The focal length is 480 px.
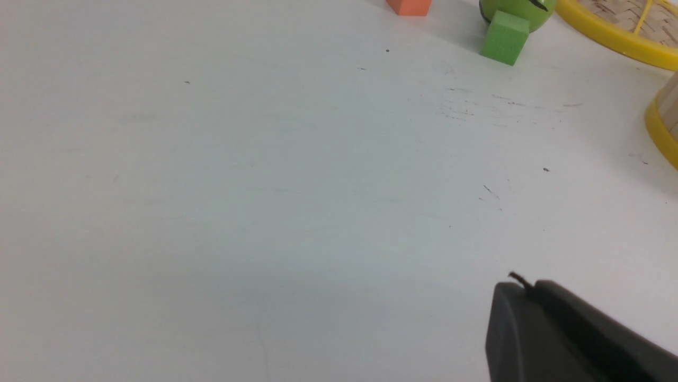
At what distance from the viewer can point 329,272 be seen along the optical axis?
0.823ft

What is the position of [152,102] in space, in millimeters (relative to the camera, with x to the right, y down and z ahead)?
(-126, -63, 319)

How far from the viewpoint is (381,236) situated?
27.6 cm

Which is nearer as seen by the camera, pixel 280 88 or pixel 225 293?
pixel 225 293

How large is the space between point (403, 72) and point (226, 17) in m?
0.162

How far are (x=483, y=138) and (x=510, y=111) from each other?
58 mm

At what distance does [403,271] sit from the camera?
26.1cm

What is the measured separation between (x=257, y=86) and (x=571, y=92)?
11.76 inches

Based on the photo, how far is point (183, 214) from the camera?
0.847ft

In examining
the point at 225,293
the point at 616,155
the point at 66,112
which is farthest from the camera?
the point at 616,155

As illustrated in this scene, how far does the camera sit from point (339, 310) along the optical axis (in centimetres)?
23.6

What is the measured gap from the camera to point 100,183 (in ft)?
0.859

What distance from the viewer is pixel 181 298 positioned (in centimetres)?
22.3

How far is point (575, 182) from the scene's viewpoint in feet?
1.164

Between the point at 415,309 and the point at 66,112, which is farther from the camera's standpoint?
the point at 66,112

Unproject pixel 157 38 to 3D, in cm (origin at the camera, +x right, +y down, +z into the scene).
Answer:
(-14.4, -12.3, 37.4)

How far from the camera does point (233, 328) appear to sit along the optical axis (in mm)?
218

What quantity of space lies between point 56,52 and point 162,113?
0.097m

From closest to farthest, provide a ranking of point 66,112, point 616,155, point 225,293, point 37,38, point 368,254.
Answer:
1. point 225,293
2. point 368,254
3. point 66,112
4. point 37,38
5. point 616,155

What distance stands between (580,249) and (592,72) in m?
0.278

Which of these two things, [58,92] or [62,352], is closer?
[62,352]

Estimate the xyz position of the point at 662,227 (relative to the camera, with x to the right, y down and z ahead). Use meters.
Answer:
(0.225, 0.021, 0.338)

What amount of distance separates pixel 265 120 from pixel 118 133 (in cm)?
9.2
